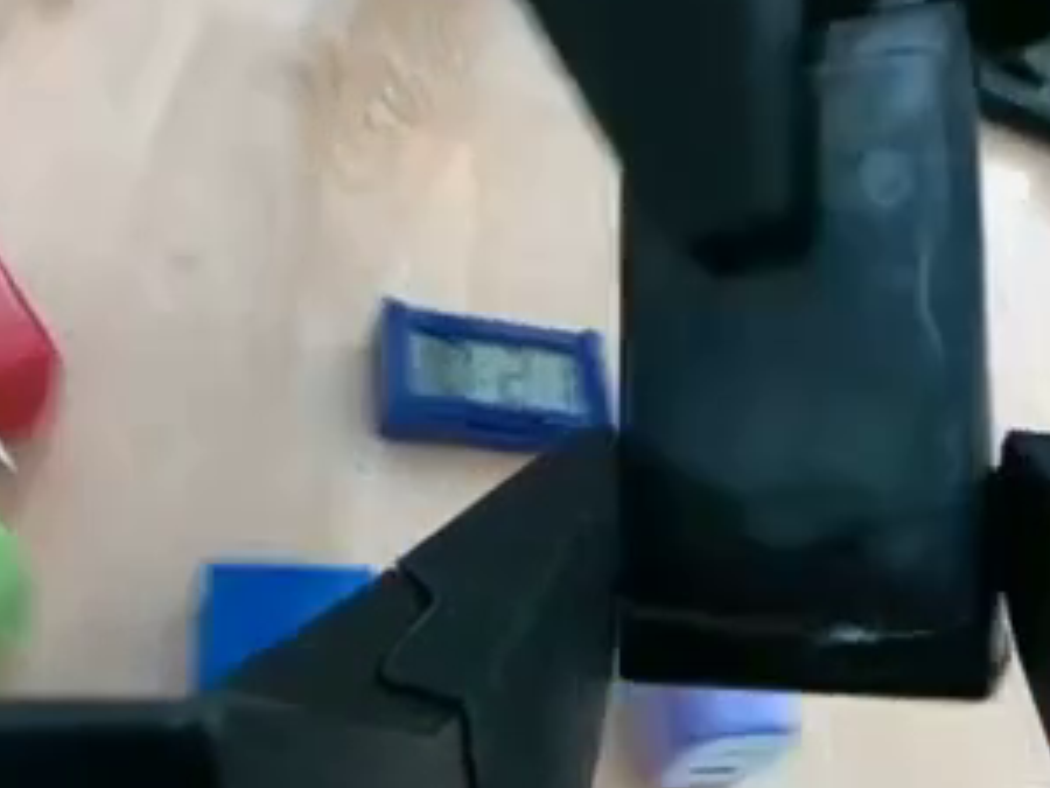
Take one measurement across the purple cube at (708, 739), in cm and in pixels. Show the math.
True size ≈ 3.3 cm
Endpoints: (635, 735), (789, 745)
Apparent size = sqrt((789 - 635)^2 + (745 - 735)^2) = 154 px
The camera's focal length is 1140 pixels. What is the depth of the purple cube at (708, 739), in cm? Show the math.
Distance from the camera = focal length * true size / apparent size = 1140 * 3.3 / 154 = 24.4 cm
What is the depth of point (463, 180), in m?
0.367
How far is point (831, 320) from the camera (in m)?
0.096
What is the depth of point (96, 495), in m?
0.235
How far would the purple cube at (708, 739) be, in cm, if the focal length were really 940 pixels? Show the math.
Distance from the camera = focal length * true size / apparent size = 940 * 3.3 / 154 = 20.1 cm
